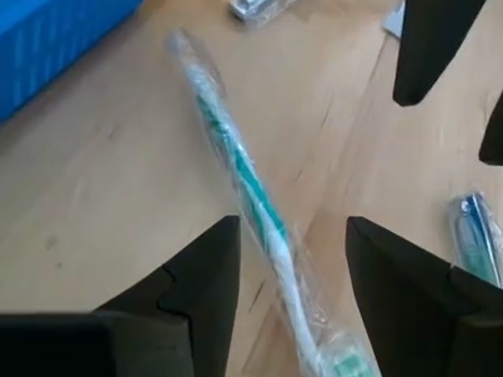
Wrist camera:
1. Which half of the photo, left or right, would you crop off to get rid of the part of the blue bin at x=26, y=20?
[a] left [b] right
[a]
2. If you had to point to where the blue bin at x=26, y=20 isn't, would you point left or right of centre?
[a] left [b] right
[b]
